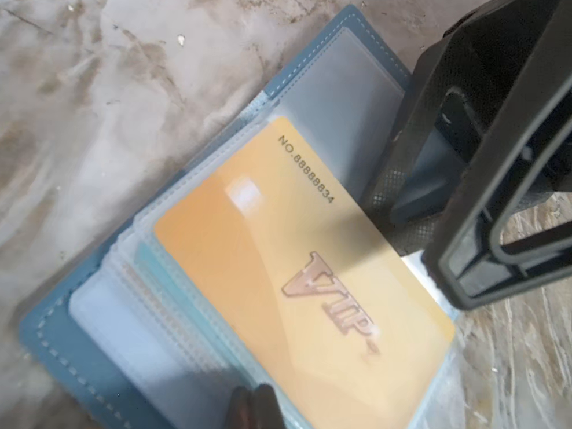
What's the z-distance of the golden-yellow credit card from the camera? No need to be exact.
Roughly 11 cm
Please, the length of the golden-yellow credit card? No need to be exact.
Roughly 8 cm
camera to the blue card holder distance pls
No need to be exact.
Roughly 16 cm
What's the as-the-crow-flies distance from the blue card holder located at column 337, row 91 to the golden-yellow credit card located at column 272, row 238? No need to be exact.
Roughly 8 cm
